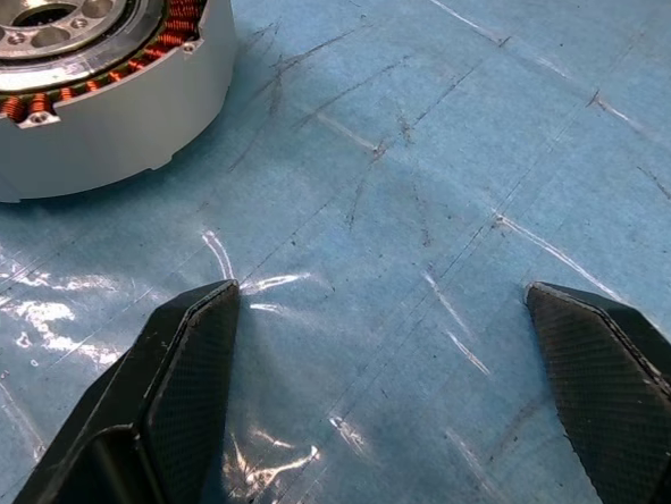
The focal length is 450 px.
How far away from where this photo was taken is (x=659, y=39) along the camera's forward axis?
15.7 cm

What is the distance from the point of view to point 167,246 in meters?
0.109

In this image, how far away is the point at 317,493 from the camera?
8.5 cm

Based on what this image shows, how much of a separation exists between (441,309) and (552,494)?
42mm

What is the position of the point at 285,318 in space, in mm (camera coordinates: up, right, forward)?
(-15, -11, 102)

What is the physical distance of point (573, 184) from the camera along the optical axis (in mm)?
125

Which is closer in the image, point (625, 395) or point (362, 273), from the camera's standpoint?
point (625, 395)

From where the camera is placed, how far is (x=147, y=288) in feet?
0.341

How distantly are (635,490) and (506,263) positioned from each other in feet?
0.185

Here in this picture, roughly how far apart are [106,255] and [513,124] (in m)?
0.120

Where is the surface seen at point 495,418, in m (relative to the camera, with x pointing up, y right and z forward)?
(-0.035, 0.034, 0.094)

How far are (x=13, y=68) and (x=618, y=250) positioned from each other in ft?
0.493

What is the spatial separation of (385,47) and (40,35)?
0.100 m

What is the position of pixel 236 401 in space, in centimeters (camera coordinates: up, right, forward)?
(-3.1, -2.1, 9.3)

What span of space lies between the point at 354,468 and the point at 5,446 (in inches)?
2.68

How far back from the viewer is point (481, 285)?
4.27 inches

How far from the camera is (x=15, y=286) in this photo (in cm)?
10.2

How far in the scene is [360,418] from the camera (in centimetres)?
9.2

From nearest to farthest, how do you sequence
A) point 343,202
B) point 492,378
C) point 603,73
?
point 492,378
point 343,202
point 603,73

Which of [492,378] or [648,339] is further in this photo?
[492,378]

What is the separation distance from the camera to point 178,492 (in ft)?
0.211

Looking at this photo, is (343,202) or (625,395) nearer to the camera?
(625,395)

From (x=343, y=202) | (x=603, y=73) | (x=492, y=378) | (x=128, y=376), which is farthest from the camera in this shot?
(x=603, y=73)
